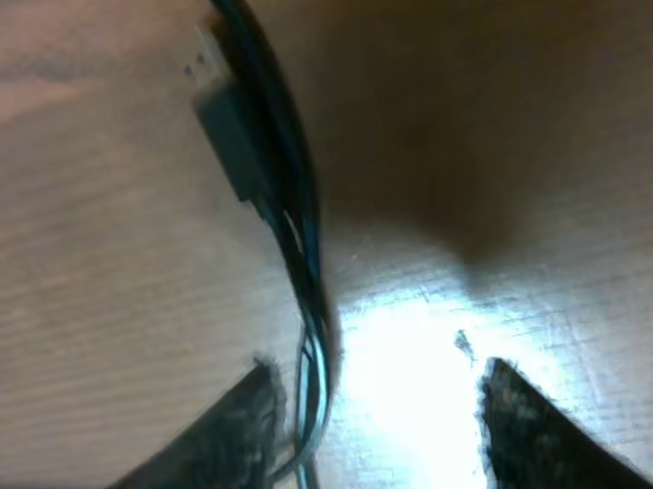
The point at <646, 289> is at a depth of 10 cm.
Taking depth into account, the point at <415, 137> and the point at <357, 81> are 2 cm apart.
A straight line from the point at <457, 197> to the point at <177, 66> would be 8 cm long.
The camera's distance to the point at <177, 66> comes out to 12 cm.
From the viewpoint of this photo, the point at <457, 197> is 11 cm away.
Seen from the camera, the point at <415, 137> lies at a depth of 11 cm.
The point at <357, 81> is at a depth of 11 cm.
